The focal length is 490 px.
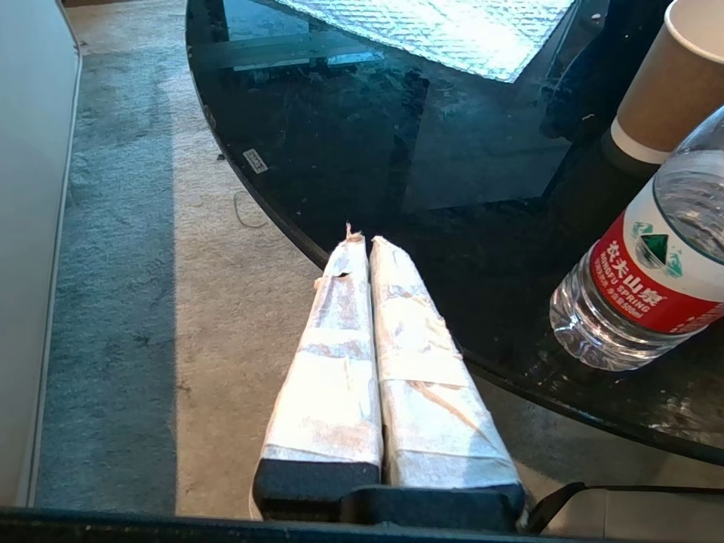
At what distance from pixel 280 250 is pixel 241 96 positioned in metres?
0.45

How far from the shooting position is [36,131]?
60.5 cm

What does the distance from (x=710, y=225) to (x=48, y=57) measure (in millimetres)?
820

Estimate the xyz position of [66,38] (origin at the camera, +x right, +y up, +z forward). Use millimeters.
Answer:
(-486, 385, 764)

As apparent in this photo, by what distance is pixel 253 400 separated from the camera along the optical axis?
27.73 inches

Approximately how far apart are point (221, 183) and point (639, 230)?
802 mm

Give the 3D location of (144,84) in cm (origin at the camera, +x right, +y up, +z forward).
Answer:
(-47.9, 41.2, 103.7)

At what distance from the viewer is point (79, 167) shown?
0.90 meters

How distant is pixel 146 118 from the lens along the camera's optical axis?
983mm

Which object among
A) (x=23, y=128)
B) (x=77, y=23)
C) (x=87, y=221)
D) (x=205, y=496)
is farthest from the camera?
(x=77, y=23)

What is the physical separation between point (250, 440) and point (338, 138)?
18.56 inches

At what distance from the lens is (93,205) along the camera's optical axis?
0.86 metres

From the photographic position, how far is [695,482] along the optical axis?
2.310 feet

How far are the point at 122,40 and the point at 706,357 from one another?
126.4 centimetres

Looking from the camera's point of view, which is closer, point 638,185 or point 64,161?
point 638,185

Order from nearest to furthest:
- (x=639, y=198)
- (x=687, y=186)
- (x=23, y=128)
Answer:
1. (x=687, y=186)
2. (x=639, y=198)
3. (x=23, y=128)

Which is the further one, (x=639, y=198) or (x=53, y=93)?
(x=53, y=93)

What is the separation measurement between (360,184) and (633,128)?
0.686 ft

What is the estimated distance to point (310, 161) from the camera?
0.37m

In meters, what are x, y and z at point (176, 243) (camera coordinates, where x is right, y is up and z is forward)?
(-0.326, 0.049, 0.833)

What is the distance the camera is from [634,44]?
471mm

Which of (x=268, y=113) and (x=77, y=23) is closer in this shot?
(x=268, y=113)

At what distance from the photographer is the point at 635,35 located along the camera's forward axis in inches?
18.69
